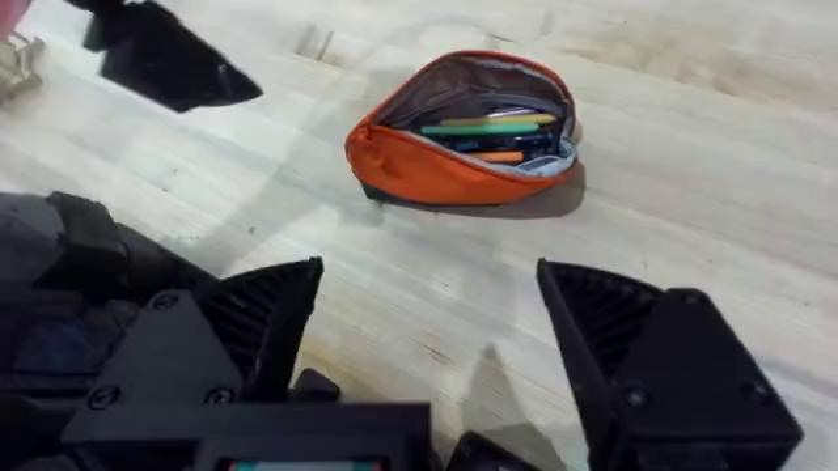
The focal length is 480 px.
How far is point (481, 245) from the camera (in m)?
0.473
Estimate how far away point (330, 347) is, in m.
0.488
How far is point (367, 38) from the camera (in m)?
0.583
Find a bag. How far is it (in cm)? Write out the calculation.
Position in the image: (432, 177)
Opposite edges: (464, 50), (464, 215)
Apparent size = 215 - 50 = 165 px
True size ≈ 16.0 cm
Distance = focal length · true size / apparent size = 480 · 16.0 / 165 = 46.5 cm
